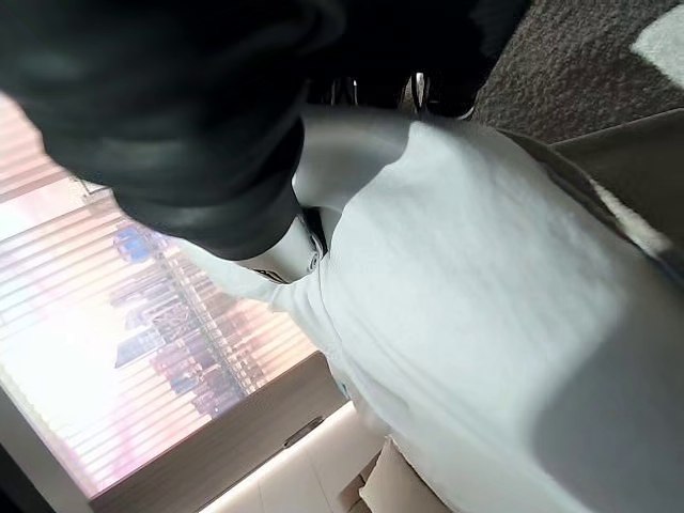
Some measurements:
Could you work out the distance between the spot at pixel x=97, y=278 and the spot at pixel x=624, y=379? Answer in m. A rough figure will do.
About 1.32 m

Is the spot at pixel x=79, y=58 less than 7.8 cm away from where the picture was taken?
Yes

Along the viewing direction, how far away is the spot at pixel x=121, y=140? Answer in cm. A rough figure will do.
About 6 cm

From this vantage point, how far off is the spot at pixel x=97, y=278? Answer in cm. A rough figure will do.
About 111 cm

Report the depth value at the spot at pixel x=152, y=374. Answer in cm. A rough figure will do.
About 120 cm

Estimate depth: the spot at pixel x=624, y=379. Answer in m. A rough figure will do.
About 0.09 m

